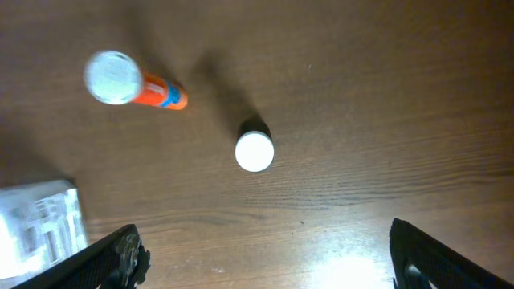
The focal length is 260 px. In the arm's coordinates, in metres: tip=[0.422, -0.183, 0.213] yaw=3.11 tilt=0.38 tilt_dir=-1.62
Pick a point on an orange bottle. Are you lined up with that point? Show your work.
Orange bottle: pixel (138, 84)
Spot straight below the gripper: (253, 164)
Gap right in the image ≈ -0.079 m
Gap up in the image ≈ 0.071 m
Image right, in the arm's axes = (cos(yaw), sin(yaw)) = (cos(3.11), sin(3.11)) = (-1.000, 0.032)
Image up, in the arm's axes = (-sin(yaw), cos(yaw)) = (-0.032, -1.000)
Move = gap right × image right + gap up × image up = -0.079 × (-1.000, 0.032) + 0.071 × (-0.032, -1.000) = (0.077, -0.074) m
Target = tip + move = (0.422, -0.183) + (0.077, -0.074) = (0.499, -0.257) m
Length of the move = √(0.077² + (-0.074)²) = 0.107 m
Lined up (within 0.02 m)? 0.107 ≥ 0.02, so no
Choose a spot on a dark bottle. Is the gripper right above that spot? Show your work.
Dark bottle: pixel (254, 150)
Spot straight below the gripper: (253, 164)
Gap right in the image ≈ 0.000 m
Gap up in the image ≈ 0.025 m
Image right, in the arm's axes = (cos(yaw), sin(yaw)) = (cos(3.11), sin(3.11)) = (-1.000, 0.032)
Image up, in the arm's axes = (-sin(yaw), cos(yaw)) = (-0.032, -1.000)
Move = gap right × image right + gap up × image up = 0.000 × (-1.000, 0.032) + 0.025 × (-0.032, -1.000) = (-0.001, -0.025) m
Target = tip + move = (0.422, -0.183) + (-0.001, -0.025) = (0.421, -0.208) m
Length of the move = √((-0.001)² + (-0.025)²) = 0.025 m
Lined up (within 0.02 m)? 0.025 ≥ 0.02, so no
